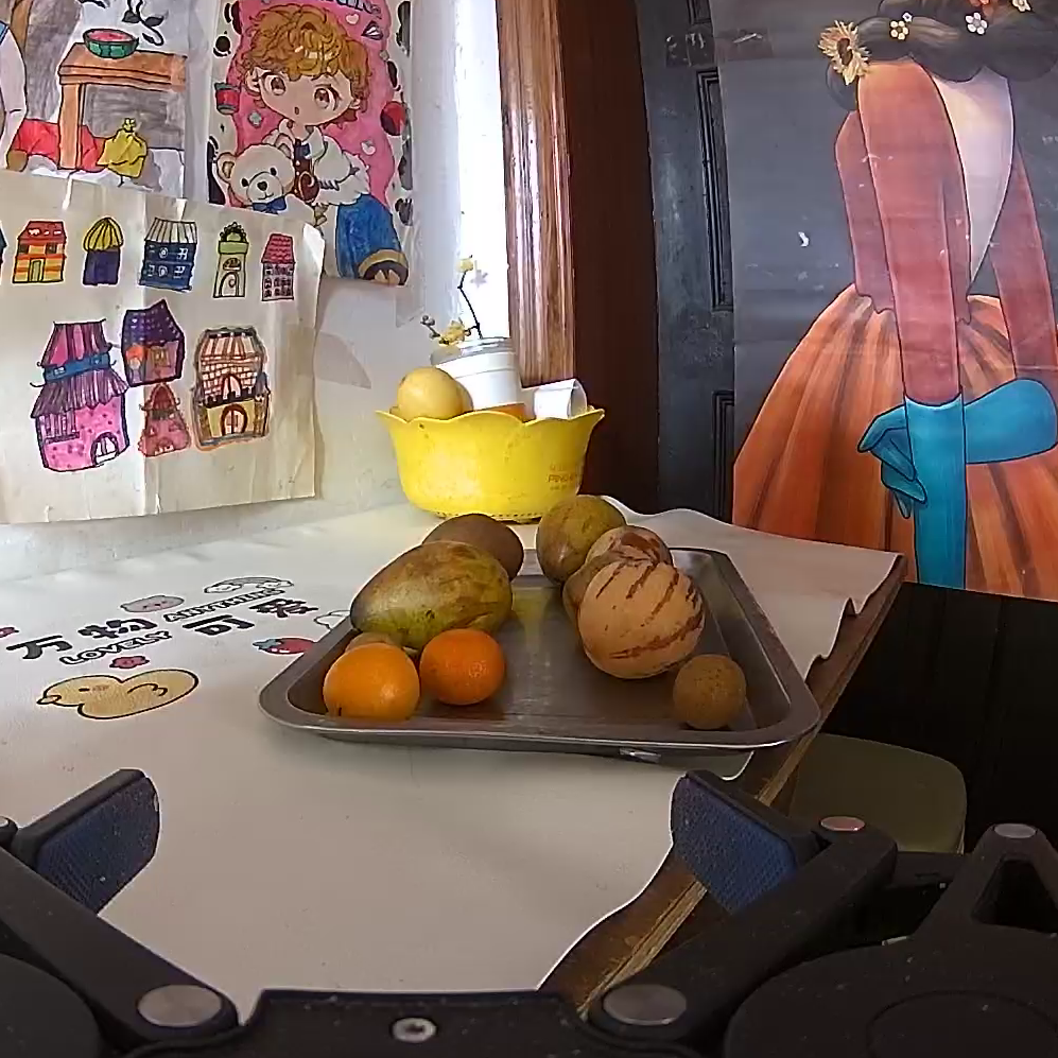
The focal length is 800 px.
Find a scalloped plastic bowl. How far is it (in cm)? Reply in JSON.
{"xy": [497, 465], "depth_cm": 66.3}
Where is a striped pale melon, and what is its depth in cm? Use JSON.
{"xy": [644, 613], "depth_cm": 30.8}
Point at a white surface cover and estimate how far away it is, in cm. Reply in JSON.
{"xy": [308, 863], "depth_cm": 20.8}
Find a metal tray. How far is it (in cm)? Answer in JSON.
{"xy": [555, 699], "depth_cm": 31.5}
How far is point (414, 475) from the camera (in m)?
0.706
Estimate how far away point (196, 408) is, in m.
0.617
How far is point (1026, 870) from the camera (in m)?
0.066
